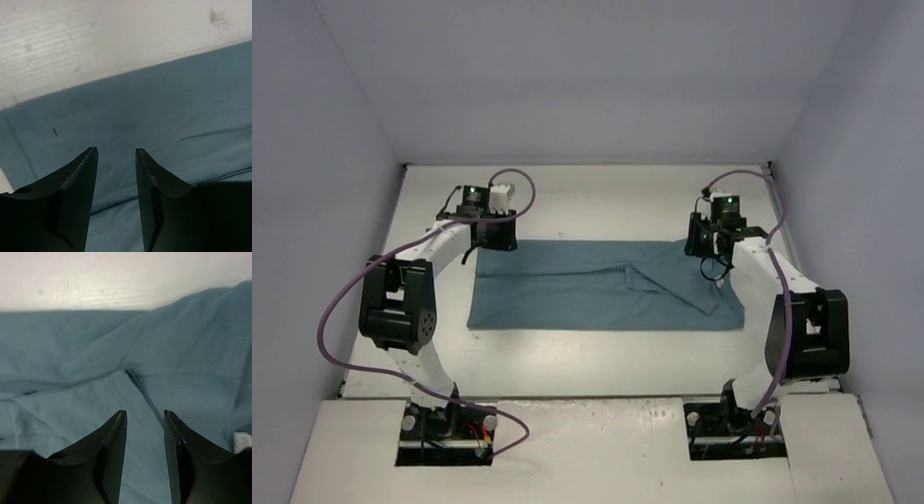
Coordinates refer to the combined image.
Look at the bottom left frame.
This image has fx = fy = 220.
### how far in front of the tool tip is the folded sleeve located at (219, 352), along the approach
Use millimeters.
71 mm along the approach axis.

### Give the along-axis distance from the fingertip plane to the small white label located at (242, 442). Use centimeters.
About 1.4 cm.

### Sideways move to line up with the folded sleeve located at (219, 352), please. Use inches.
2.7 in to the right, more or less.

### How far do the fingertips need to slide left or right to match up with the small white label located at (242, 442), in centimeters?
9.4 cm to the right, more or less.

